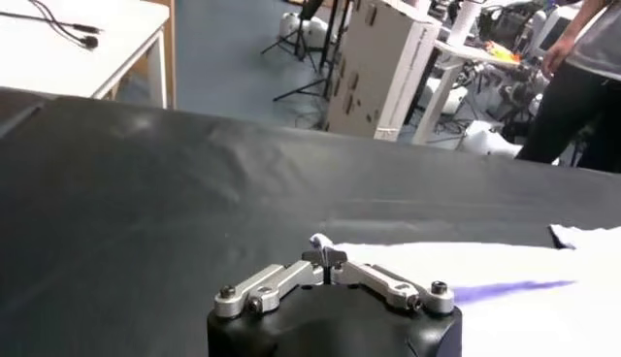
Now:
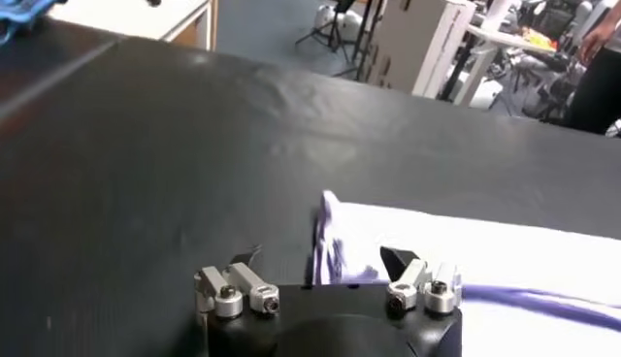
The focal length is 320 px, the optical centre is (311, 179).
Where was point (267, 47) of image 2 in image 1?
[232, 58]
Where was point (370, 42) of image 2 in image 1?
[337, 52]
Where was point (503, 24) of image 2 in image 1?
[467, 38]
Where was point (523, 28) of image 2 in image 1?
[486, 42]
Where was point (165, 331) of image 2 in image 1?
out of view
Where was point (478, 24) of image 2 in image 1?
[444, 39]
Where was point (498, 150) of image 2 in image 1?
[481, 208]
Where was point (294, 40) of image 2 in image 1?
[259, 50]
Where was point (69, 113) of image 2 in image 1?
out of view
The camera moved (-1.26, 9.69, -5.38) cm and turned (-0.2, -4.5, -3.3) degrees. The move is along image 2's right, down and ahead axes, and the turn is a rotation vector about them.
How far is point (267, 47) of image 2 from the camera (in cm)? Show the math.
In image 1: (232, 58)
Lens distortion: small
With the camera's turn undone = (232, 58) rotated by (0.2, 4.5, 3.3) degrees = (265, 55)
Parallax in y = 55 − 47 = 8 px, too small to triangulate
Depth ≈ 290.8 cm
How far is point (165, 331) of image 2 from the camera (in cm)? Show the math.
In image 1: out of view, so can't triangulate
Depth ≈ 19.5 cm
